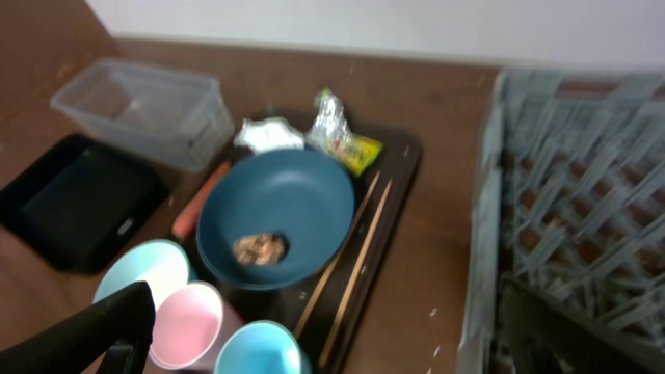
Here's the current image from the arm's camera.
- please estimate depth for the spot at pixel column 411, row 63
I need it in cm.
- 61.1 cm.
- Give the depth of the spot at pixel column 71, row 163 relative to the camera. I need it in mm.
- 627 mm.
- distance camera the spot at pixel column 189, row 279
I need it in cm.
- 39.3 cm.
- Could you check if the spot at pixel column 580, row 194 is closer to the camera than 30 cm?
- No.
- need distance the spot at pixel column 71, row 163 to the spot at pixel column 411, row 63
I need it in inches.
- 26.0 in.
